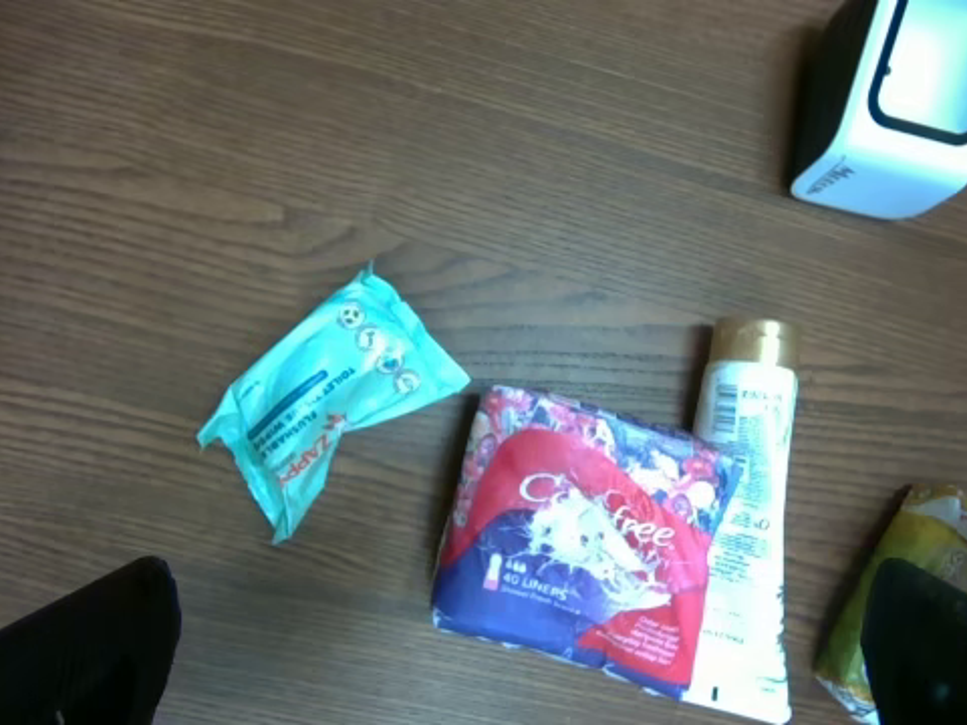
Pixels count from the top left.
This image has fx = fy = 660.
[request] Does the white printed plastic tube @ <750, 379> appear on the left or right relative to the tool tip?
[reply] Right, I think.
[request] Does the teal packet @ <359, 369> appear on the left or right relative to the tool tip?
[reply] Left, I think.
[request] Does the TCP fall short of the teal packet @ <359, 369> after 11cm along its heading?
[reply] yes
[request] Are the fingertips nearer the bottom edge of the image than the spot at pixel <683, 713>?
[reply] No.
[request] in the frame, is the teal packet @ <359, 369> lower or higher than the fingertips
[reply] In the frame, the teal packet @ <359, 369> appears higher than the fingertips.
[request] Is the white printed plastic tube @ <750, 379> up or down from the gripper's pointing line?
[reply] You'd move down.
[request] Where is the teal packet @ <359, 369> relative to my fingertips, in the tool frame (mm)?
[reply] It's 74mm left, 75mm down and 226mm forward in the gripper's frame.
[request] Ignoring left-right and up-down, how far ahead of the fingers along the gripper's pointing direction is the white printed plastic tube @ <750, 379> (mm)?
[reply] Approx. 232mm.
